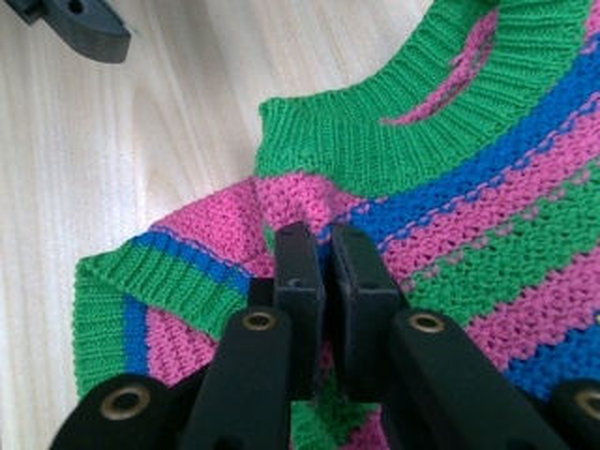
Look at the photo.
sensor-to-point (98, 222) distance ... 153 millimeters
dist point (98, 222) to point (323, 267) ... 101 millimeters
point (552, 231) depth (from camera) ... 96 millimeters
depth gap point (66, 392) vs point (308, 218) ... 26 millimeters
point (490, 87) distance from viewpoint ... 123 millimeters
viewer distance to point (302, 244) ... 93 millimeters
